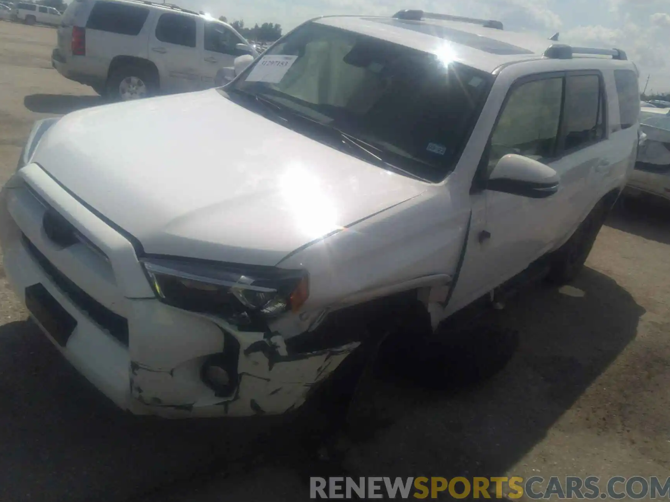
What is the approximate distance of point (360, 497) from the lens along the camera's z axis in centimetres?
276

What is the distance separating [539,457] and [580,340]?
161 centimetres

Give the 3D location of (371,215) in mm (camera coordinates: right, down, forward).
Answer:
(151, -147, 2582)

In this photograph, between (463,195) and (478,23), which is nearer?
(463,195)

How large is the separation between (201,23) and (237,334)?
10.1m

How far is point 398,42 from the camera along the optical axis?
12.2 ft

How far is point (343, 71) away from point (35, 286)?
6.87 ft

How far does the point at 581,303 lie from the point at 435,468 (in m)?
2.85

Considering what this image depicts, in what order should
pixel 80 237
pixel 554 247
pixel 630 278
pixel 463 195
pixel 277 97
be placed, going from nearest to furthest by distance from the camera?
pixel 80 237, pixel 463 195, pixel 277 97, pixel 554 247, pixel 630 278

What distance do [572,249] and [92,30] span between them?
8.57m

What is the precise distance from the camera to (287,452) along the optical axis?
115 inches

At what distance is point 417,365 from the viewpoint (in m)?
3.47

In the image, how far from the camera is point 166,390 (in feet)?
7.52

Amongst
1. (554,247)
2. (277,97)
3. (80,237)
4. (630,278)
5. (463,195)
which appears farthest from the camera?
(630,278)

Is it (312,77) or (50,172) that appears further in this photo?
(312,77)

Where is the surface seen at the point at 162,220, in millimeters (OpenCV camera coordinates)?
(-643, -113, 2329)

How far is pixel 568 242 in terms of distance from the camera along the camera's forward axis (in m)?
5.16

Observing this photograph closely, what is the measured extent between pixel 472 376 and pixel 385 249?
1.41 metres

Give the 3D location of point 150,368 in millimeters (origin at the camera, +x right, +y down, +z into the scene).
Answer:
(-665, 422, 2257)

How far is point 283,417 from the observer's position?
2651 millimetres

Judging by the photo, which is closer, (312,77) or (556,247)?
(312,77)

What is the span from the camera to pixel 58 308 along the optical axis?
2624mm

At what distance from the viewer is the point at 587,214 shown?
16.4 ft
